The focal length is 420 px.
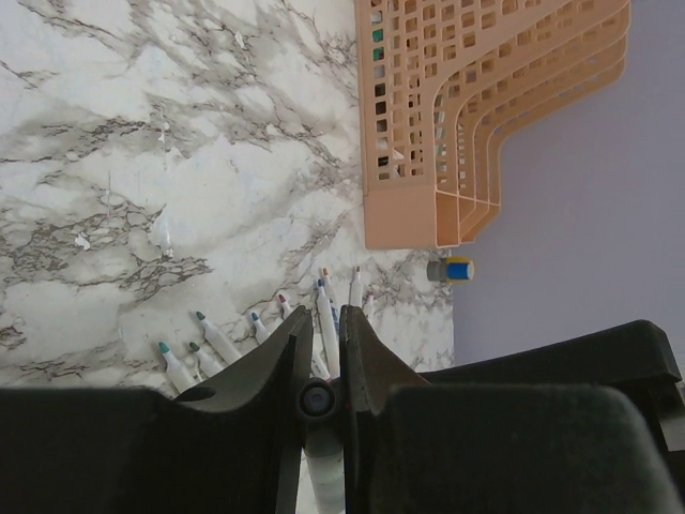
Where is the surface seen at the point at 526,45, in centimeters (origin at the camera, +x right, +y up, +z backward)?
(20.3, 24.6, -47.1)

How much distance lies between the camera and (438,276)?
0.682 metres

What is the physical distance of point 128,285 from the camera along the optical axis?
0.254 meters

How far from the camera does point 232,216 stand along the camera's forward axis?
1.070 feet

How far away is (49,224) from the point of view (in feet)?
0.714

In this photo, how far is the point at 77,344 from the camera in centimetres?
22.8

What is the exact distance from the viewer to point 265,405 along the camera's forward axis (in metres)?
0.064

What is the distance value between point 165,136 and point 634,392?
0.945 feet

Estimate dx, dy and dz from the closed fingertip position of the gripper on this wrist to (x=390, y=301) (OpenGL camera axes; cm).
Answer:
(6.5, -3.3, -40.7)

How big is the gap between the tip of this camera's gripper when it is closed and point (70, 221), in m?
0.167

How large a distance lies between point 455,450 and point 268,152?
0.355m

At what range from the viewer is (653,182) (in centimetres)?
62.7

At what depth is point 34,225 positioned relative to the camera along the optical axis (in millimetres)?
212

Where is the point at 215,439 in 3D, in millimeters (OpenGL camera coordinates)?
(-15, -20, -48)

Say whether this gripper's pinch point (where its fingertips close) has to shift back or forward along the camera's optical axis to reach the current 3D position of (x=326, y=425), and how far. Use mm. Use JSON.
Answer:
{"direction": "back", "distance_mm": 45}

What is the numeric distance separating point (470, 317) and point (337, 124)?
1.600 ft

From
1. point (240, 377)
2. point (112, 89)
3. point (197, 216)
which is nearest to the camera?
point (240, 377)

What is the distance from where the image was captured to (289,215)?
384mm

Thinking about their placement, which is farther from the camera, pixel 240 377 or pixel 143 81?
pixel 143 81

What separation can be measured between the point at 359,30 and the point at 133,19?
11.83 inches

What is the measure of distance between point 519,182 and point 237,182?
0.560 metres

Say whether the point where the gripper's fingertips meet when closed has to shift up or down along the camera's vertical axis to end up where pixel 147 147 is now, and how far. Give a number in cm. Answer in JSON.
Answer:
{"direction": "up", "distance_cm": 9.2}

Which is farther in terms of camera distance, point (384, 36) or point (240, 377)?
point (384, 36)

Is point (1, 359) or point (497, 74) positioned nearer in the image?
point (1, 359)

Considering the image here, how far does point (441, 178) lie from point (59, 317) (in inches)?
17.16

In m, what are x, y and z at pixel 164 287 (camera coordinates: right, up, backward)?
(-0.119, -0.016, -0.274)

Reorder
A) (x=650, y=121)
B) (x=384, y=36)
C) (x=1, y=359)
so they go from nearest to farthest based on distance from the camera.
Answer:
(x=1, y=359) < (x=384, y=36) < (x=650, y=121)
